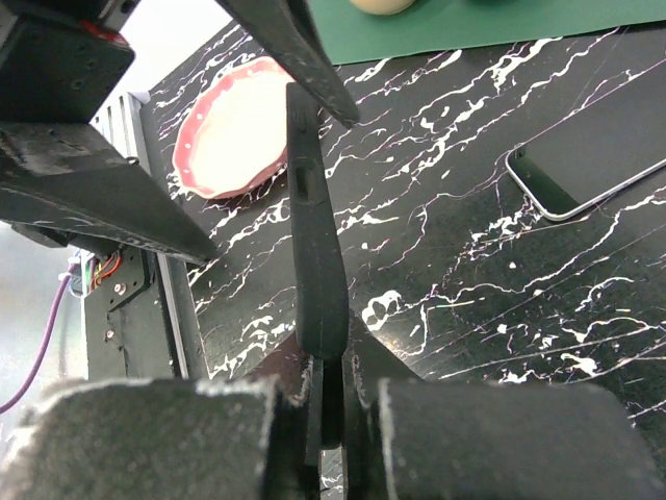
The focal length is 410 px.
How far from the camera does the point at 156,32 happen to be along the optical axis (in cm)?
63.9

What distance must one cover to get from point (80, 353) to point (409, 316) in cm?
41.8

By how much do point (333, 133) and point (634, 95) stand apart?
0.265 meters

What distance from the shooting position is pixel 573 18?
357 mm

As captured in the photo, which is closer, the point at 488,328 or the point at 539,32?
the point at 488,328

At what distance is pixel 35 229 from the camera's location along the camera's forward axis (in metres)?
0.426

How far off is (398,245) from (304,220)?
0.841ft

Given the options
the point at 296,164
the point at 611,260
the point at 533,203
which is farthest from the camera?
the point at 533,203

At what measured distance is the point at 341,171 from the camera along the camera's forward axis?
41.6cm

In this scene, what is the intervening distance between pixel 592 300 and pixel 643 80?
176mm

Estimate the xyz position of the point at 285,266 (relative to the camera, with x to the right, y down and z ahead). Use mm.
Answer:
(-51, 12, 404)

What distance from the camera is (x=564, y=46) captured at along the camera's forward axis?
35.3 cm

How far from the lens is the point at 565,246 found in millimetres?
294

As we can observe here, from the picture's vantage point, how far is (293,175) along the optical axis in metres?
0.122

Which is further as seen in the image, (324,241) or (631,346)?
(631,346)

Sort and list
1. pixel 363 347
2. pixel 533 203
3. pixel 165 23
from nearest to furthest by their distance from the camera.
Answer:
1. pixel 363 347
2. pixel 533 203
3. pixel 165 23

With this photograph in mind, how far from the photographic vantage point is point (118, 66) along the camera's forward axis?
158 mm

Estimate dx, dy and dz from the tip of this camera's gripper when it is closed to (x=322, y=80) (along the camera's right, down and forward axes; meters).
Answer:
(-0.003, -0.074, -0.020)

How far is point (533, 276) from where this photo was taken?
0.297 m

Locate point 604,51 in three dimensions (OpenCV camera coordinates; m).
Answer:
(0.222, -0.169, 0.335)

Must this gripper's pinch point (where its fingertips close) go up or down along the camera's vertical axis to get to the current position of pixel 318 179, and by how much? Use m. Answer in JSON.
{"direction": "up", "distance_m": 0.042}

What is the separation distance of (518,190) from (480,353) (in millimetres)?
134

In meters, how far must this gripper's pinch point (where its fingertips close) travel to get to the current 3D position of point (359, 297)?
0.207

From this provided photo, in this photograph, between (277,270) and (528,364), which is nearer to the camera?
(528,364)

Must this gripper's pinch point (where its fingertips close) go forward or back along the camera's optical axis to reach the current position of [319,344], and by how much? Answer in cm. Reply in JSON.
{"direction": "back", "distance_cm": 5.9}

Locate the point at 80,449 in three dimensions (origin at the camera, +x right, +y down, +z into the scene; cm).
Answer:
(-2.0, 1.5, 3.1)

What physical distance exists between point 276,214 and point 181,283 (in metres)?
0.139
